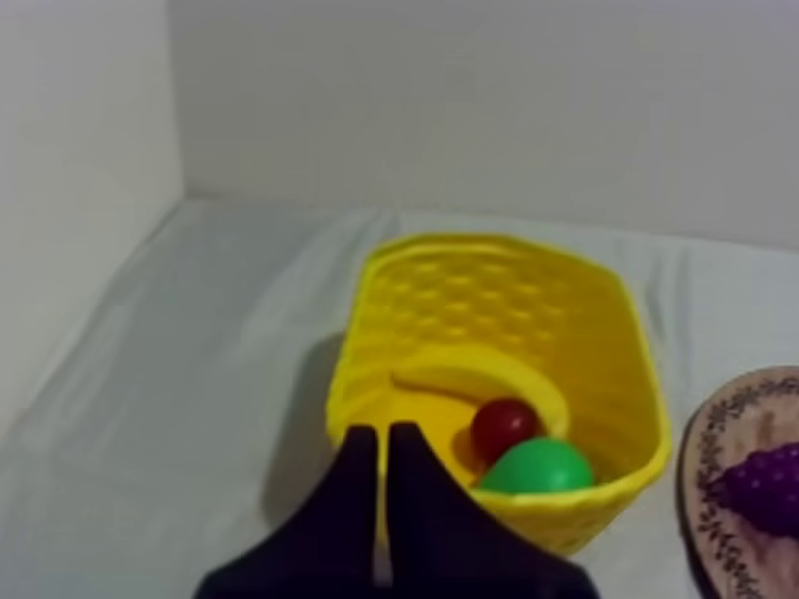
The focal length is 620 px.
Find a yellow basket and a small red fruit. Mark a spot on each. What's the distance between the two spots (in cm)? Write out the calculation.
Yellow basket: at (621, 343), depth ≈ 38.0 cm
Small red fruit: at (503, 424), depth ≈ 38.4 cm
Offset in the image plane ≈ 9.5 cm
Depth offset = 38.4 - 38.0 = 0.4 cm
Total distance = √(offset in the image plane² + depth offset²) = √(9.5² + 0.4²) = 9.5 cm
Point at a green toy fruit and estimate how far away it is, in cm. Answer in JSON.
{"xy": [536, 469], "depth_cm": 32.8}
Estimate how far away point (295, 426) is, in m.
0.454
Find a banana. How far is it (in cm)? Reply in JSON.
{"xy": [471, 373], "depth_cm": 45.6}
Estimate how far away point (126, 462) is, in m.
0.427
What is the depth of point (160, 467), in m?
0.424
